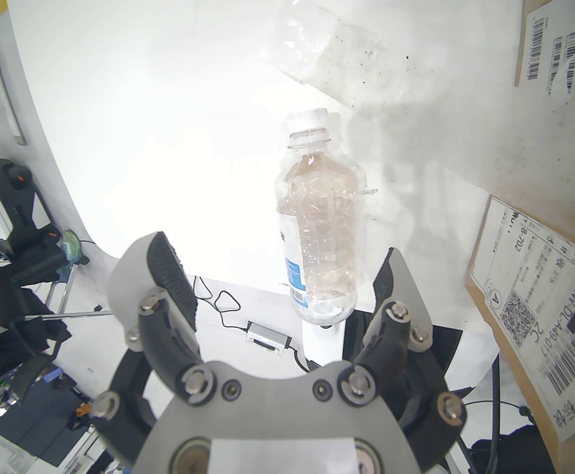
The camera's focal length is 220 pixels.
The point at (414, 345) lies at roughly 77 mm from the camera.
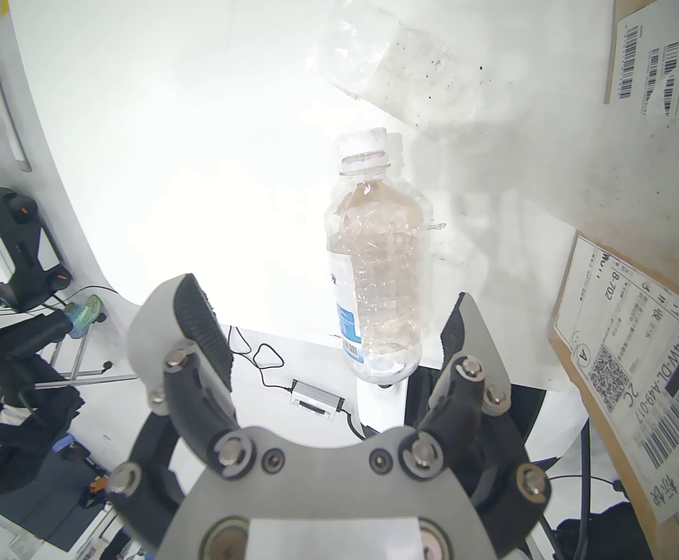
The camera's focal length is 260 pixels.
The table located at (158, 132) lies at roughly 221 mm from the camera.
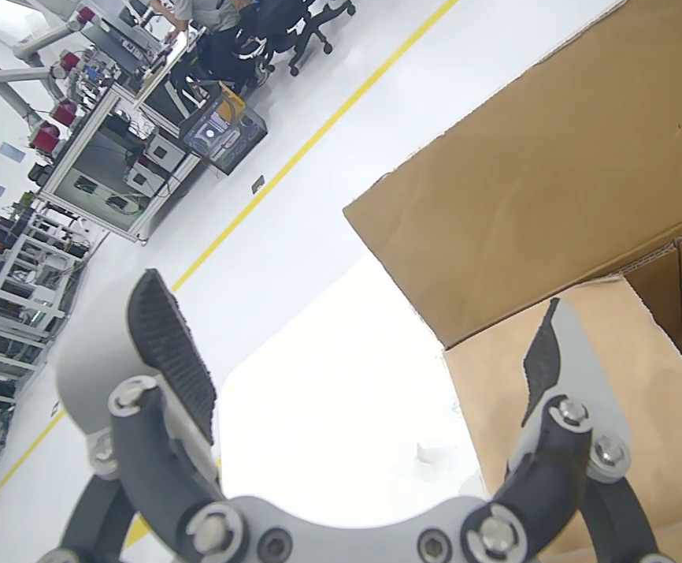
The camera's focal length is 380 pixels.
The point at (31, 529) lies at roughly 2404 mm from the camera.
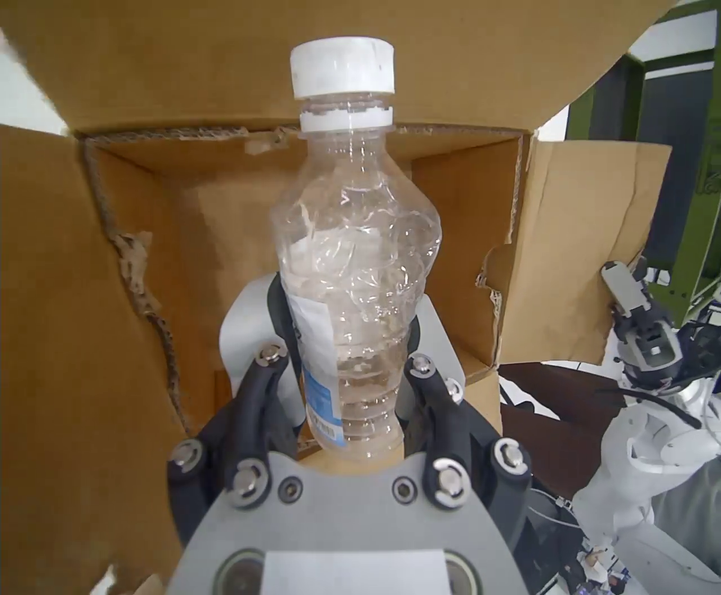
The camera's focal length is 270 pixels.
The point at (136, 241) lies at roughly 140 mm from the camera.
